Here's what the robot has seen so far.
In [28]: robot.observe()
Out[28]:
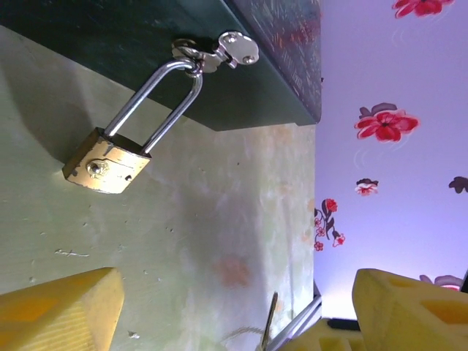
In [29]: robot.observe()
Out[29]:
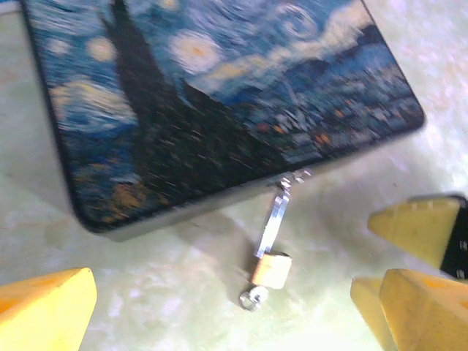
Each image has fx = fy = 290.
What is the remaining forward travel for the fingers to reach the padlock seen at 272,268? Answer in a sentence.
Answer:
The remaining forward travel before the fingers are even with the padlock seen at 272,268 is 9.5 cm.
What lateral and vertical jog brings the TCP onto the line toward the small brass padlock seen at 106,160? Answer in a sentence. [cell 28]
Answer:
To point right at the small brass padlock seen at 106,160, I need to shift 5.7 cm to the left and 1.7 cm up.
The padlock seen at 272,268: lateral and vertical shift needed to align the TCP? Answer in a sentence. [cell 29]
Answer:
Getting the TCP in line with the padlock seen at 272,268 takes 2.8 cm to the right and 10.3 cm down.
